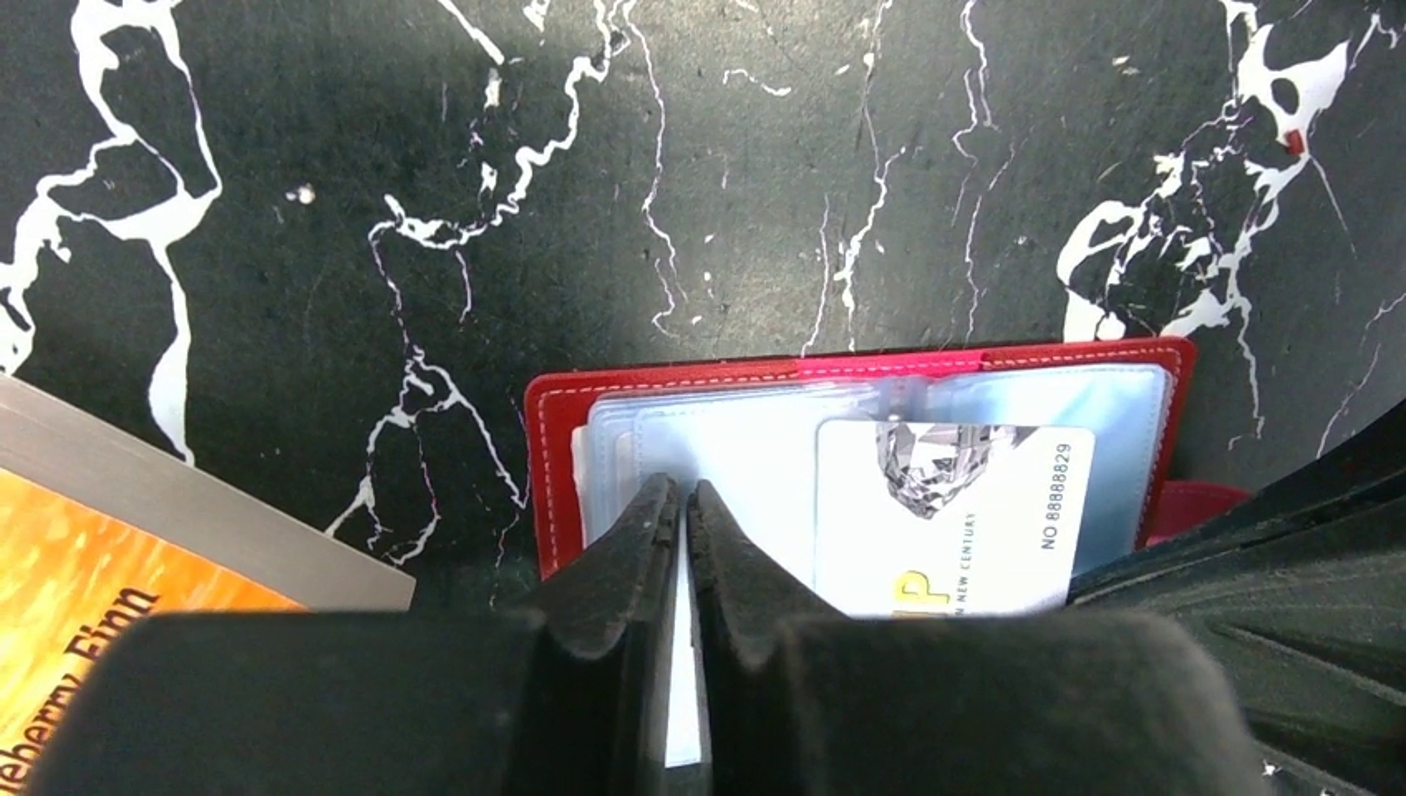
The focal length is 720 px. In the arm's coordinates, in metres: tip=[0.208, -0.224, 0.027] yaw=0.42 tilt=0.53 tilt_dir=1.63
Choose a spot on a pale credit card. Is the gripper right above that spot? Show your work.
Pale credit card: pixel (949, 501)
Going straight down, the gripper lands at: (671, 471)
Offset right in the image ~ 0.057 m
Offset up in the image ~ -0.004 m
Image right, in the arm's axes = (cos(yaw), sin(yaw)) = (cos(0.42), sin(0.42)) = (0.913, 0.408)
Image up, in the arm's axes = (-sin(yaw), cos(yaw)) = (-0.408, 0.913)
Move = offset right * image right + offset up * image up = 0.057 * (0.913, 0.408) + (-0.004) * (-0.408, 0.913) = (0.054, 0.020) m
New position = tip + move = (0.208, -0.224) + (0.054, 0.020) = (0.262, -0.204) m
Distance to move = sqrt(0.054**2 + 0.020**2) = 0.058 m
Lined up (within 0.02 m)? 0.058 >= 0.02, so no
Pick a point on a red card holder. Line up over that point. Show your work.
Red card holder: pixel (564, 393)
Going straight down, the gripper lands at: (671, 471)
Offset right in the image ~ -0.021 m
Offset up in the image ~ 0.018 m
Image right, in the arm's axes = (cos(yaw), sin(yaw)) = (cos(0.42), sin(0.42)) = (0.913, 0.408)
Image up, in the arm's axes = (-sin(yaw), cos(yaw)) = (-0.408, 0.913)
Move = offset right * image right + offset up * image up = -0.021 * (0.913, 0.408) + 0.018 * (-0.408, 0.913) = (-0.027, 0.008) m
New position = tip + move = (0.208, -0.224) + (-0.027, 0.008) = (0.181, -0.216) m
Distance to move = sqrt((-0.027)**2 + 0.008**2) = 0.028 m
Lined up before the move (within 0.02 m)? 0.028 >= 0.02, so no
